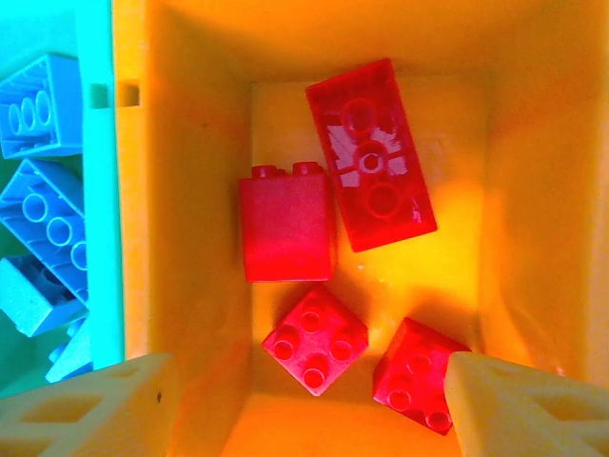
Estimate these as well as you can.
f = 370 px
Q: If the robot picked up the small red lego at [320, 338], which way would it have to carry it in the image to reach the orange bin at [501, 78], down or up?
A: Up.
Q: Is the small red lego at [320, 338] narrow enough to be grasped by fingers that can open only to 8 cm? Yes or no?
A: Yes.
Q: Horizontally in the image, is the orange bin at [501, 78] on the left or the right of the small red lego at [320, 338]?
A: Right.
